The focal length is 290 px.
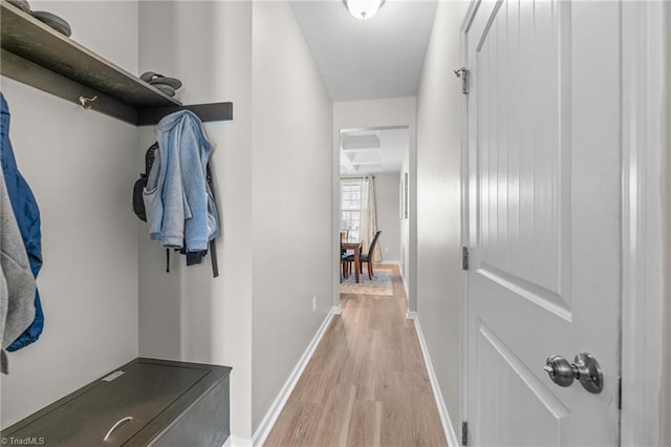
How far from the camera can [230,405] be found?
4.75 ft

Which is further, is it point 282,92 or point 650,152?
point 282,92

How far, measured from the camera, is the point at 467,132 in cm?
126

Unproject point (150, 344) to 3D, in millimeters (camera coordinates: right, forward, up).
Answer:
(-1008, 1558, -660)

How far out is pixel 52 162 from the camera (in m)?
1.20

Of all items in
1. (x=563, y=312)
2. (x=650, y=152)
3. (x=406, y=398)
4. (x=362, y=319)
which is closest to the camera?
(x=650, y=152)

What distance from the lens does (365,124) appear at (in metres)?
3.53

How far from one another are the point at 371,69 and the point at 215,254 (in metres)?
2.39

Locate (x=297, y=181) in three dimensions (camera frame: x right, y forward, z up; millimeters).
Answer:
(-296, 2211, 328)

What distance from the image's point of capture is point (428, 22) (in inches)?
86.0

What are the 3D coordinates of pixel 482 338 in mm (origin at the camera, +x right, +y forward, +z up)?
(569, 1104, -443)

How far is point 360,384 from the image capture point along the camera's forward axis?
2037 millimetres

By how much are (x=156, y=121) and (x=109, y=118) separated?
20 cm

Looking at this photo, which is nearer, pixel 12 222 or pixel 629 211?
pixel 629 211

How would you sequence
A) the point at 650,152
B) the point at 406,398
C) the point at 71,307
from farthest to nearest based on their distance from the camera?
the point at 406,398 → the point at 71,307 → the point at 650,152

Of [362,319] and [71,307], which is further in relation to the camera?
[362,319]

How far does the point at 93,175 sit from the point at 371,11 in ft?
6.35

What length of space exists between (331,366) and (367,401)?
19.8 inches

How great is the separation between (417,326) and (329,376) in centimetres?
127

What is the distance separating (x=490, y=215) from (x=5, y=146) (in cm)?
161

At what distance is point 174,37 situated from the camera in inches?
60.2

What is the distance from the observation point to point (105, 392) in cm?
127

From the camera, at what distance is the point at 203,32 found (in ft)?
4.87
